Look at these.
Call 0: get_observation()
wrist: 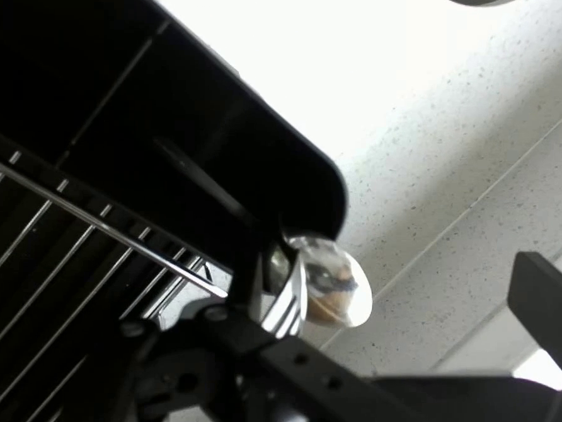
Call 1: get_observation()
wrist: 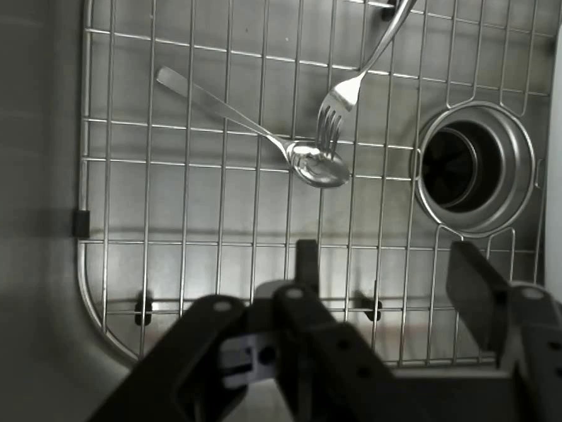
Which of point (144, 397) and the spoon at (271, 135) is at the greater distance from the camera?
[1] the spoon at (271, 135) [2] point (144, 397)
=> 1
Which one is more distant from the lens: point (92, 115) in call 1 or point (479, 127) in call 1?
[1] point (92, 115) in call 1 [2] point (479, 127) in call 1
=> 2
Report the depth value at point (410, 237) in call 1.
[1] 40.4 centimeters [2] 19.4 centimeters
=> 1
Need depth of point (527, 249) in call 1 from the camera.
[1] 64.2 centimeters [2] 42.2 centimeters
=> 2
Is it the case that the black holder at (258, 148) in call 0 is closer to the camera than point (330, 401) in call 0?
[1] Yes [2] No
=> 2
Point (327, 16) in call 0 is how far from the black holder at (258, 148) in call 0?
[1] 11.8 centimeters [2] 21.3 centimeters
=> 2
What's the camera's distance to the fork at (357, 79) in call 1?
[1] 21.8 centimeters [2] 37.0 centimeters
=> 2
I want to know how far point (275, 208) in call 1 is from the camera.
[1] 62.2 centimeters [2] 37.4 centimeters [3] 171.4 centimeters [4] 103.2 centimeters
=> 2
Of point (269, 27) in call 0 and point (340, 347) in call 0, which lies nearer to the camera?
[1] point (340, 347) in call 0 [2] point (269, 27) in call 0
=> 2
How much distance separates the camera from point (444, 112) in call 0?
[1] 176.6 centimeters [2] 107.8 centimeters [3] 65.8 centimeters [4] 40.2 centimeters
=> 4
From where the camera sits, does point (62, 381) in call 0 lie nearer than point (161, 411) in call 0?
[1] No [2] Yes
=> 1
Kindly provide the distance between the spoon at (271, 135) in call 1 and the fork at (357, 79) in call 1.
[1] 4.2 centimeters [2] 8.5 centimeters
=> 2
